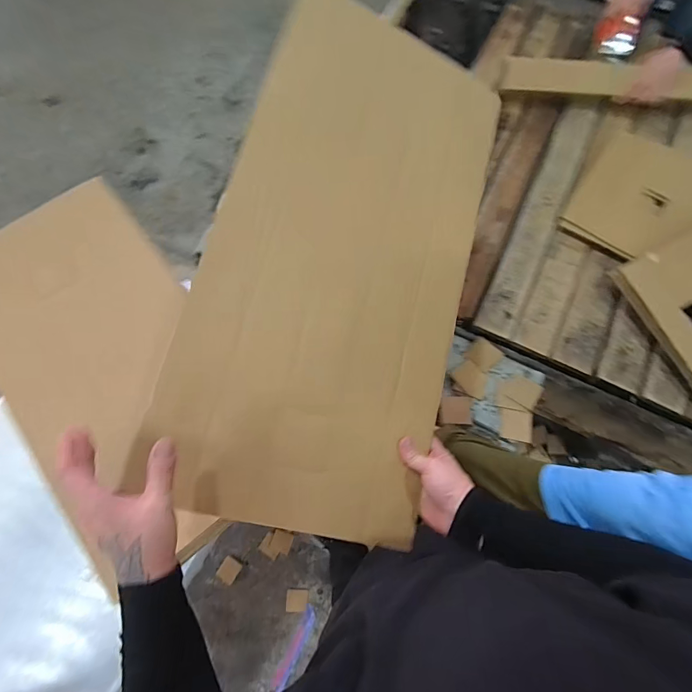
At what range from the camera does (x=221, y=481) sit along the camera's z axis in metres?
0.40

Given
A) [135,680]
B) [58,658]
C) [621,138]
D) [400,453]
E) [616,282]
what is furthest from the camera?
[621,138]

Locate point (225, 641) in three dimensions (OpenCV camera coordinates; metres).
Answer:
(-0.383, 0.936, 1.148)

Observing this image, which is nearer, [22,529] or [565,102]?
[22,529]

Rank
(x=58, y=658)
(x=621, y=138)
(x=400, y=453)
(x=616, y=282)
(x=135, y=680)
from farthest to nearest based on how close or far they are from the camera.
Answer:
1. (x=621, y=138)
2. (x=616, y=282)
3. (x=58, y=658)
4. (x=400, y=453)
5. (x=135, y=680)

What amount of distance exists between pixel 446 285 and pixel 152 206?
1604mm

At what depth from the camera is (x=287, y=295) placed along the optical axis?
0.46 meters

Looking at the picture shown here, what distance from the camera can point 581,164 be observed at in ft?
3.33

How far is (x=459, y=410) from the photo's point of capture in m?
0.84

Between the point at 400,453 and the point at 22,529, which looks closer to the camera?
the point at 400,453

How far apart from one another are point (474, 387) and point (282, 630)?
1015mm

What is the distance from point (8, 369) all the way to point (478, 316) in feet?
3.04

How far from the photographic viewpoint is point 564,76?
1042 mm

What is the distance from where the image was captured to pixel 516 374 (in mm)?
885

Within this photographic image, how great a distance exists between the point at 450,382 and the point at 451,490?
49.3 centimetres

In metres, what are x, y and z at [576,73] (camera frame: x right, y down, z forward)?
(0.648, -0.765, 1.032)

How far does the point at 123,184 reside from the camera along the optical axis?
5.628 feet

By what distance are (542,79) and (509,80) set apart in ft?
0.29

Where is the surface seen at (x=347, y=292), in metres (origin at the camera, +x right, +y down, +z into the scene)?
(0.001, -0.071, 0.488)

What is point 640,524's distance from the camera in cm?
39.8

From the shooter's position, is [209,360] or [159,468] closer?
[159,468]

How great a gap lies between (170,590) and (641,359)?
1.00 m

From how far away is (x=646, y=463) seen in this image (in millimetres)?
1039
